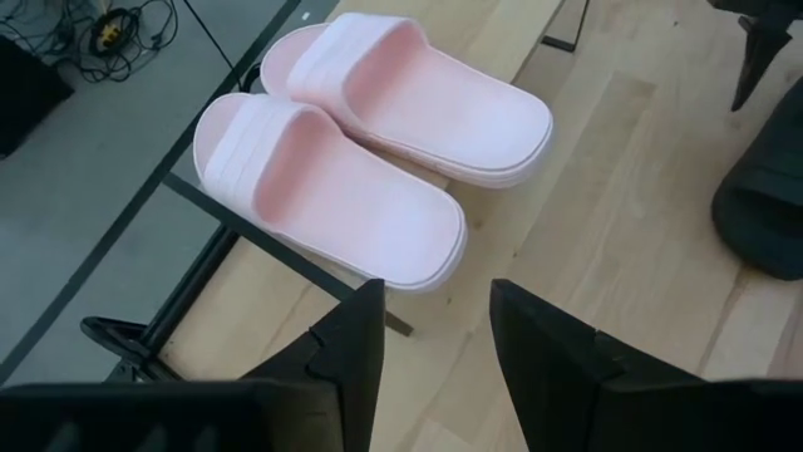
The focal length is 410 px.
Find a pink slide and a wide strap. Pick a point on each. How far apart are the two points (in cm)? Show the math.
Pink slide: at (285, 171), depth ~ 28.3 cm
Wide strap: at (239, 163), depth ~ 28.6 cm
Offset across the image ~ 3.4 cm
Depth offset = 28.6 - 28.3 = 0.3 cm
Straight-line distance = sqrt(offset across the image**2 + depth offset**2) = sqrt(3.4**2 + 0.3**2) = 3.4 cm
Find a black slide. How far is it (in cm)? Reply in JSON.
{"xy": [757, 207], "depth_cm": 37.7}
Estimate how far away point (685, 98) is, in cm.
45.4
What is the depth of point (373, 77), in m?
0.29
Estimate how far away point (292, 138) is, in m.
0.28
